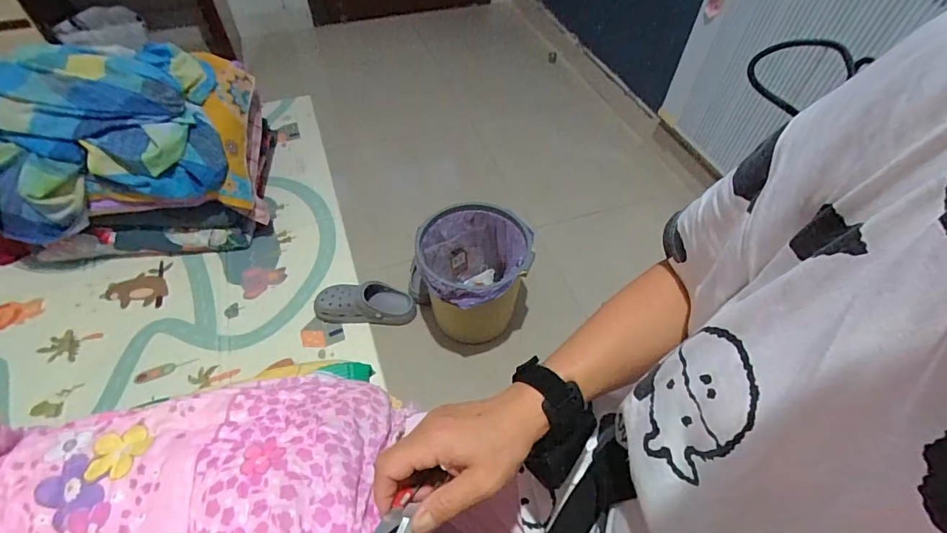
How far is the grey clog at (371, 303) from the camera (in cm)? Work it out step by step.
Edge pixels: (313, 302), (417, 306)
Real size ≈ 27.2 cm
Apparent size = √((417 - 313)² + (306 - 302)²) = 104 px
Focal length ≈ 450 px
Distance from the camera = focal length × real size / apparent size = 450 × 27.2 / 104 = 117.7 cm
